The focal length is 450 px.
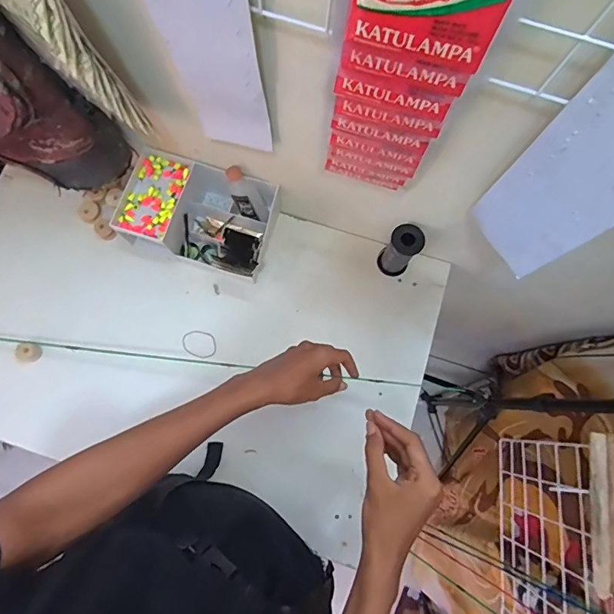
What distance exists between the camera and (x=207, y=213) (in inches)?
30.30

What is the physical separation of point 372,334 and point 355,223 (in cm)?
19.0

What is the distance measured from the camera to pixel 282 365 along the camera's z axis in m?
0.54

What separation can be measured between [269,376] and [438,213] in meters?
0.32

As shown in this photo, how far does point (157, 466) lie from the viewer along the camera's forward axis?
17.40 inches

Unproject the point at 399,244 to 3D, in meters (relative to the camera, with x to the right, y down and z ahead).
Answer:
(0.137, -0.094, 0.666)

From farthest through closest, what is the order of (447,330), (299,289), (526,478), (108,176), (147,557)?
(447,330), (526,478), (299,289), (108,176), (147,557)

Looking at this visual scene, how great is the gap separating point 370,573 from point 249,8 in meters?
0.50

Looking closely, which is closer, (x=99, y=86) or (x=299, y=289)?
(x=99, y=86)

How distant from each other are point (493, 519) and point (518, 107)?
0.92 meters

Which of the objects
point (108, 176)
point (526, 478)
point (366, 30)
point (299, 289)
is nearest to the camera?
point (366, 30)

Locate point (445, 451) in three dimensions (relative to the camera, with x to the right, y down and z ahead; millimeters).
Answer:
(400, 416, 1338)

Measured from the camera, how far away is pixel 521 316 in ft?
3.51

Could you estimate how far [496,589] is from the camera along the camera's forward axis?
36.07 inches

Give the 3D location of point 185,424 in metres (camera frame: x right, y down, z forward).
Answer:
(-0.126, 0.119, 0.463)

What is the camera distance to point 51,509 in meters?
0.37

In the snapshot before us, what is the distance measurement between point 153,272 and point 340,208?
34.8 centimetres

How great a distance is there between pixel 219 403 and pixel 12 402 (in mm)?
467

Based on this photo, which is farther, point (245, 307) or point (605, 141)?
point (245, 307)

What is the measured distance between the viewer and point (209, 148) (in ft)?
2.12

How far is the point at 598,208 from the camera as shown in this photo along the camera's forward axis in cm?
37.6

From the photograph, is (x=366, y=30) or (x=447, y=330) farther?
(x=447, y=330)

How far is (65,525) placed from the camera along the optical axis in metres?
0.37
